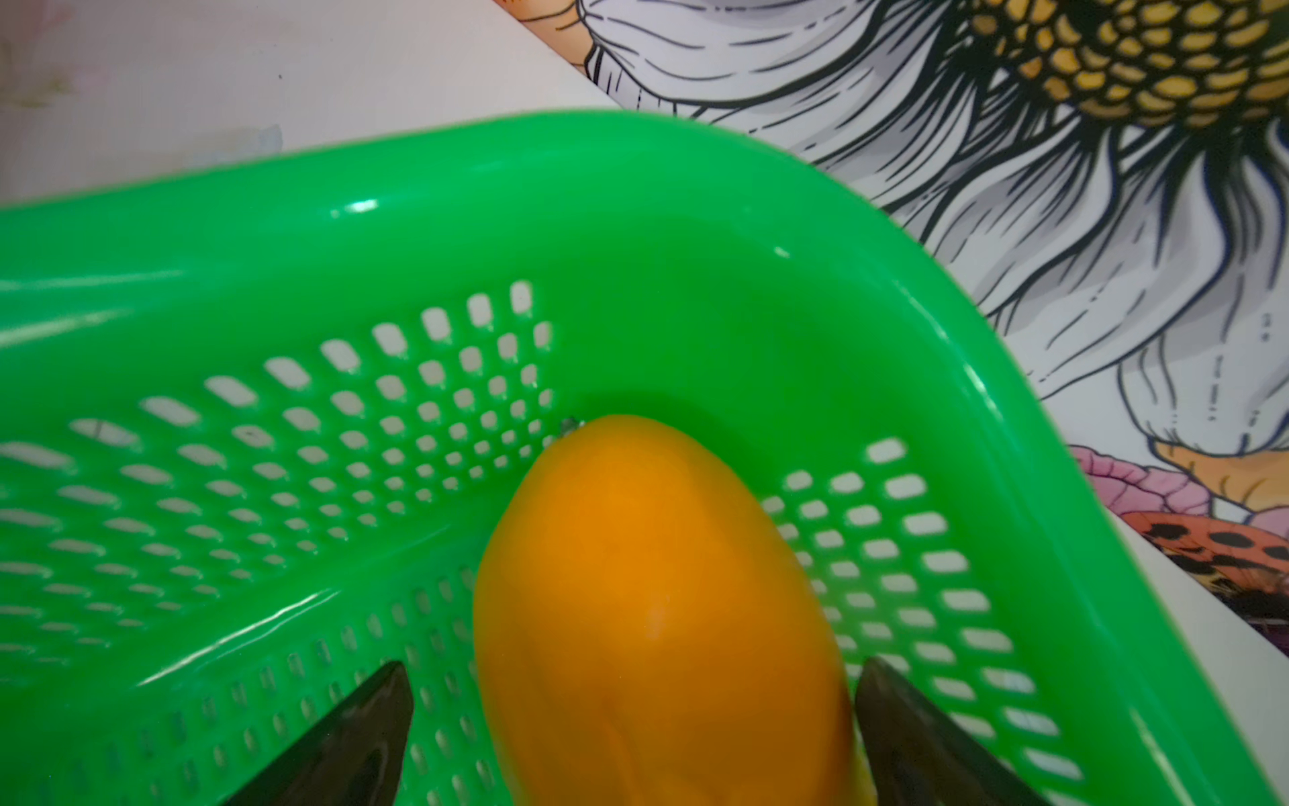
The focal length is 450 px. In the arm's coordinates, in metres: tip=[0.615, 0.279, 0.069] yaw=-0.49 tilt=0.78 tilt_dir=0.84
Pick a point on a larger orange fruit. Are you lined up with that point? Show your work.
Larger orange fruit: at (611, 600)
Spot straight below the gripper: (635, 679)
Error right in the image ≈ -0.009 m
Error up in the image ≈ 0.015 m
Image right, in the arm's axes = (cos(yaw), sin(yaw)) = (cos(-0.49), sin(-0.49)) = (0.882, -0.471)
Image up, in the arm's axes = (-sin(yaw), cos(yaw)) = (0.471, 0.882)
Move = error right × image right + error up × image up = -0.009 × (0.882, -0.471) + 0.015 × (0.471, 0.882) = (-0.001, 0.017) m
Target = tip + move = (0.615, 0.279) + (-0.001, 0.017) = (0.614, 0.296) m
Distance to move = √((-0.001)² + 0.017²) = 0.017 m
Lined up (within 0.02 m)? 0.017 < 0.02, so yes
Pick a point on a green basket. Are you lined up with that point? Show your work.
Green basket: at (306, 345)
Spot straight below the gripper: (635, 679)
Error right in the image ≈ -0.061 m
Error up in the image ≈ 0.053 m
Image right, in the arm's axes = (cos(yaw), sin(yaw)) = (cos(-0.49), sin(-0.49)) = (0.882, -0.471)
Image up, in the arm's axes = (-sin(yaw), cos(yaw)) = (0.471, 0.882)
Move = error right × image right + error up × image up = -0.061 × (0.882, -0.471) + 0.053 × (0.471, 0.882) = (-0.029, 0.075) m
Target = tip + move = (0.615, 0.279) + (-0.029, 0.075) = (0.586, 0.354) m
Distance to move = √((-0.029)² + 0.075²) = 0.080 m
Lined up (within 0.02 m)? 0.080 ≥ 0.02, so no
